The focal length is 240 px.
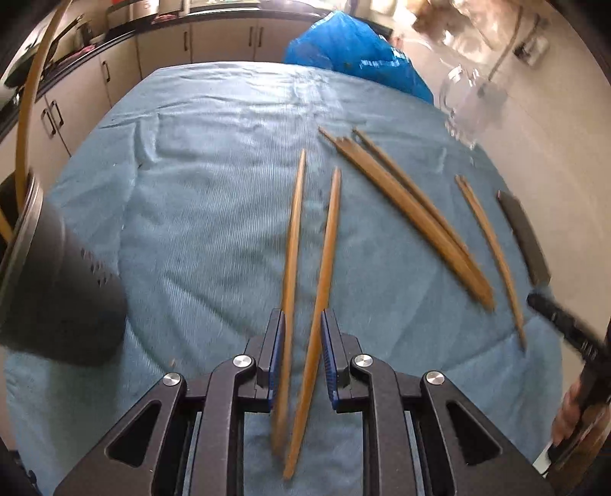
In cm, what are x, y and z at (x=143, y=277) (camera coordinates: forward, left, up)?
(12.8, 10.6, -1.4)

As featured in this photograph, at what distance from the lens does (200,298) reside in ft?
0.433

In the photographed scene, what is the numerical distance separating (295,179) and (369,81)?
1.399 ft

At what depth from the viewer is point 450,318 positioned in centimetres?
16.0

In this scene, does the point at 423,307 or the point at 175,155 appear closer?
the point at 423,307

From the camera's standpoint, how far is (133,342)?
10.8 cm

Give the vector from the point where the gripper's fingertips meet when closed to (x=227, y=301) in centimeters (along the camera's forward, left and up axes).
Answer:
(0.4, 4.6, 0.7)

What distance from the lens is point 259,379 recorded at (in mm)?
72

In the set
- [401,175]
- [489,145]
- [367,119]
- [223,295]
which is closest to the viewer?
[223,295]

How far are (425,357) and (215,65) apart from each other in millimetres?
519

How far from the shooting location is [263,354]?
8.3 cm

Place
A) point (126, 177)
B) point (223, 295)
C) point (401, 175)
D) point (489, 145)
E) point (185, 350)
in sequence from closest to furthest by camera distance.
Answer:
point (185, 350), point (223, 295), point (126, 177), point (401, 175), point (489, 145)

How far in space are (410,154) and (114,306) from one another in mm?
330

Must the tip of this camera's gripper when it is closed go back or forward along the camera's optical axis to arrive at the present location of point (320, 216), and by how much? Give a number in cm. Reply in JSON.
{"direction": "forward", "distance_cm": 4.8}

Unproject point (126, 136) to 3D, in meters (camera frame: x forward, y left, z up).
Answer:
(0.184, 0.203, 0.136)

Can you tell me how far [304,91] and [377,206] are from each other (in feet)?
0.742

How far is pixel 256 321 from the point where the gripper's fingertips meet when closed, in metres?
0.029

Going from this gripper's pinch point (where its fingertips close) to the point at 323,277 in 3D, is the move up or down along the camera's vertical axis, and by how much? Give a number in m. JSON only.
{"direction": "up", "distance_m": 0.020}

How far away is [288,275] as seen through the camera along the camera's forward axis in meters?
0.150

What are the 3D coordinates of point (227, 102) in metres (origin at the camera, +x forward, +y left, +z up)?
(0.238, 0.096, 0.192)

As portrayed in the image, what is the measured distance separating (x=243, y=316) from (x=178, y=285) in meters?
0.046

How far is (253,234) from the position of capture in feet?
0.526

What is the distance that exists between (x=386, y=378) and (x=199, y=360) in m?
0.102

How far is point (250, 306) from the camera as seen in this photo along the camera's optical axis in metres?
0.137

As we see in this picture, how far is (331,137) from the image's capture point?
234 mm

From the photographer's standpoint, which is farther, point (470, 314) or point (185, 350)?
point (470, 314)

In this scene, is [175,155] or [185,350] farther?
[175,155]
